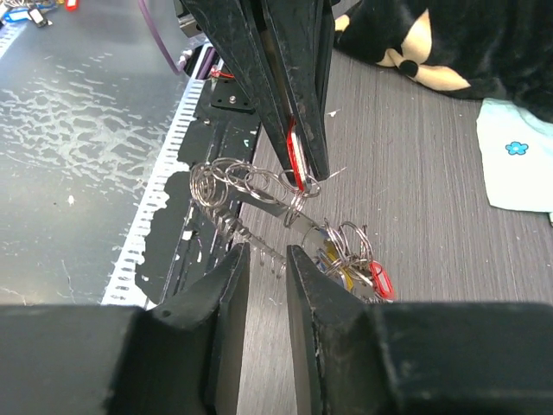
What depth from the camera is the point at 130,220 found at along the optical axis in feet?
1.41

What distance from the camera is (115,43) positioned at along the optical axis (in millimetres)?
583

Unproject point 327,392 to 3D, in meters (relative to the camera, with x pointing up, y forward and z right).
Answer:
(-0.035, 0.065, 0.011)

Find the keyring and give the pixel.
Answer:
[234,185]

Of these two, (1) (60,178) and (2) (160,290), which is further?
(1) (60,178)

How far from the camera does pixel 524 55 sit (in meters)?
0.44

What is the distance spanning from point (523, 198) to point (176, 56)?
0.56 metres

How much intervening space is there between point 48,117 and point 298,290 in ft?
1.85

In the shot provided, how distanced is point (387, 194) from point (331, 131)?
12.3 cm

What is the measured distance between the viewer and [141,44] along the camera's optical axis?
58.0cm

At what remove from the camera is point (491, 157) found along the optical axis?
0.46 meters

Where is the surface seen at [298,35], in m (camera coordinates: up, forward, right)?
(0.058, 0.111, 0.009)

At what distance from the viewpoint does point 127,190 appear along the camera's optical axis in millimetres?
450

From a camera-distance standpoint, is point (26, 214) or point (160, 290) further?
point (26, 214)

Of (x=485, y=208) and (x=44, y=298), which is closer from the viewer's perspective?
(x=44, y=298)

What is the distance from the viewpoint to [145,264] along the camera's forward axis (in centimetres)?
40.4

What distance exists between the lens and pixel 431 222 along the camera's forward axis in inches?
16.65

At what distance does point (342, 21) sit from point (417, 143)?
239 mm
